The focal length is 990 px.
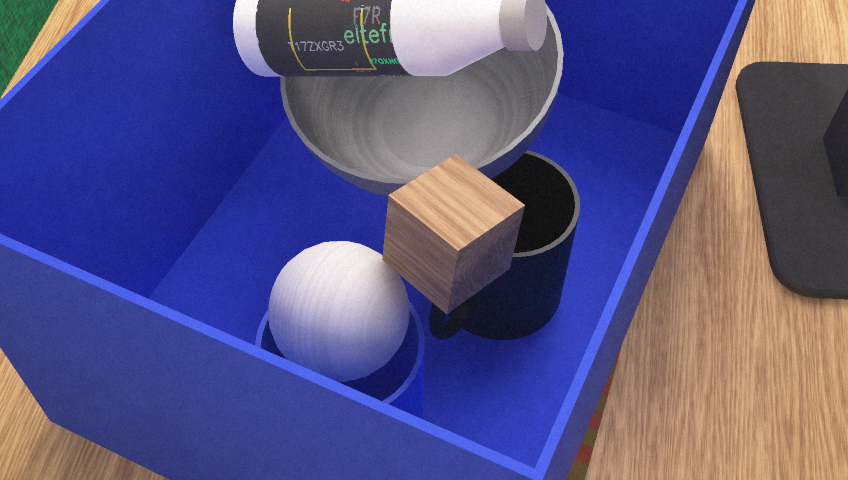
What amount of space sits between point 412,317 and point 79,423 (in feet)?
0.703

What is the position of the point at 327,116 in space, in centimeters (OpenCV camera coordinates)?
(-5.9, -7.6, 60.7)

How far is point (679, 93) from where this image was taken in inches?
28.32

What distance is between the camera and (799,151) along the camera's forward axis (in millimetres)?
731

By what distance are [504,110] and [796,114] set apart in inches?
10.75

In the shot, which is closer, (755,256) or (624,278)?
(624,278)

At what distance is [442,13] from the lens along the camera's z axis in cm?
48.0

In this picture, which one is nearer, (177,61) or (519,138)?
(519,138)

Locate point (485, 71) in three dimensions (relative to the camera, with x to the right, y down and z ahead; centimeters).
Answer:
(3.9, -10.6, 62.5)

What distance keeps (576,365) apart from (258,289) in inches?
8.50

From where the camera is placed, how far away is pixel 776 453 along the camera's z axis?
23.65 inches

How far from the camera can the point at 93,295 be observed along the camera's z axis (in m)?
0.416

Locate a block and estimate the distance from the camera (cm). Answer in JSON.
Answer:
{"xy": [451, 232], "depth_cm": 45.4}

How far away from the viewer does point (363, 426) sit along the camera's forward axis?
0.392 m

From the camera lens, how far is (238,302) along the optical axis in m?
0.658

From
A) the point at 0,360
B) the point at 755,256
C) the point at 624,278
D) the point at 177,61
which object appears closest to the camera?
the point at 624,278

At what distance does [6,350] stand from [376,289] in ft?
0.696

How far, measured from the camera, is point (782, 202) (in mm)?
702
